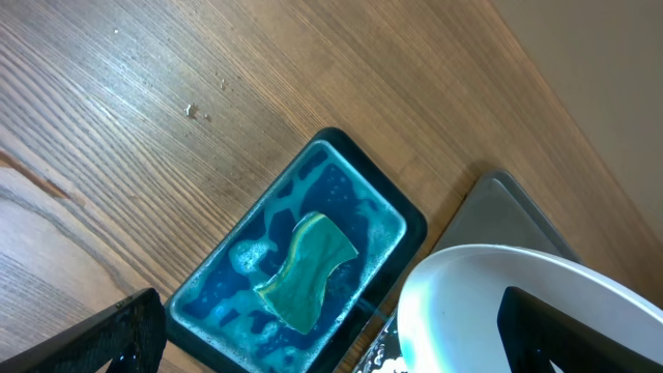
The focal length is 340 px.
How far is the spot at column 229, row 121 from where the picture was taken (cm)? 37 cm.
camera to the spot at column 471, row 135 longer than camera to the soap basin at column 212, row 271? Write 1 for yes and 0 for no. 1
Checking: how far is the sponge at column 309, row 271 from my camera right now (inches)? 15 in.
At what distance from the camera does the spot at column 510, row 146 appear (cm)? 53 cm.
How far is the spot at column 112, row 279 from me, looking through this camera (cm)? 32 cm.
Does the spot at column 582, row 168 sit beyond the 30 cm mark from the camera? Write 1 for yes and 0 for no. 1
